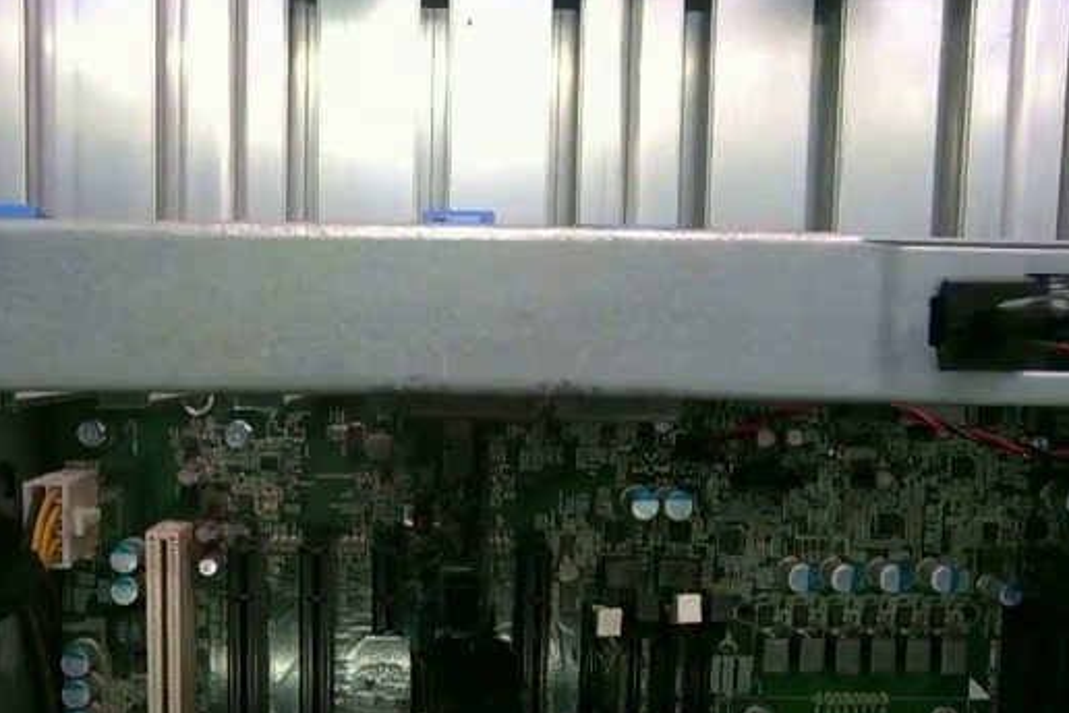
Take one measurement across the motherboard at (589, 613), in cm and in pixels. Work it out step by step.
Actual size ≈ 27.2 cm
Edges: (63, 597), (999, 626)
Apparent size = √((999 − 63)² + (626 − 597)²) = 936 px
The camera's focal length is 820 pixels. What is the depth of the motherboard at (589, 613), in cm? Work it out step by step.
Distance from the camera = focal length × actual size / apparent size = 820 × 27.2 / 936 = 23.8 cm
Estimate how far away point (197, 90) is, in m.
0.242
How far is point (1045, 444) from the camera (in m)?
0.233
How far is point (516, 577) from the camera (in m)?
0.232
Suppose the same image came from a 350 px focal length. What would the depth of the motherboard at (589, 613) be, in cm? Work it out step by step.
Distance from the camera = focal length × actual size / apparent size = 350 × 27.2 / 936 = 10.2 cm
